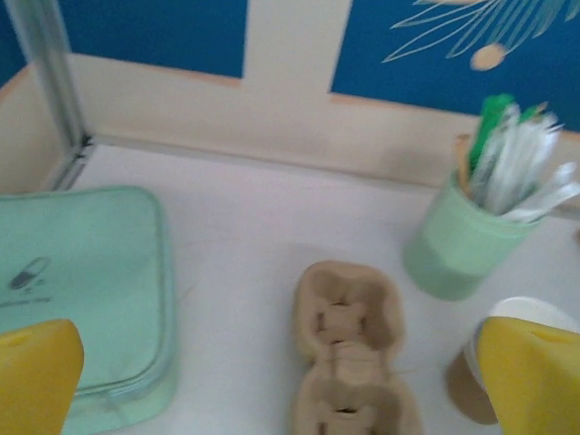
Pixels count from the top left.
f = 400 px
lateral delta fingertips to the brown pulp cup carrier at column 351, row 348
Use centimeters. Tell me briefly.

Approximately 7 cm to the right.

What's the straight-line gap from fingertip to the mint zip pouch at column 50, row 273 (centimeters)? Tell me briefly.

Estimated at 35 cm.

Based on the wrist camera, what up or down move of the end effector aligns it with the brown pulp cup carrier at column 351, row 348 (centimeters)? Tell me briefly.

Shift 21 cm down to line up.

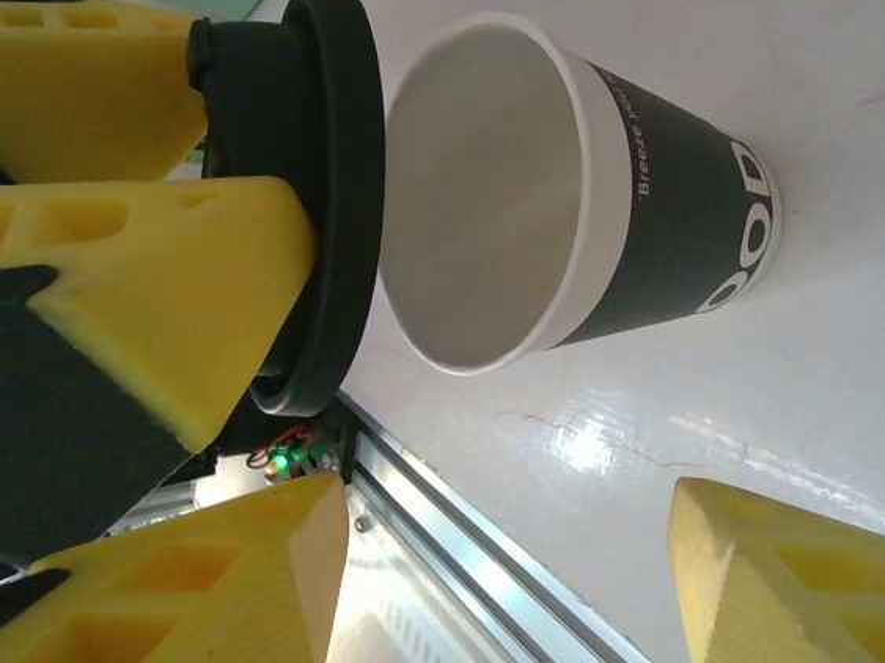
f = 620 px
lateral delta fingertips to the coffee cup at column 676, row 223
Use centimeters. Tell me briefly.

Approximately 4 cm to the right.

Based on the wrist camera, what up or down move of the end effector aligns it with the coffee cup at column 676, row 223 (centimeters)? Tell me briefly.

Shift 2 cm up to line up.

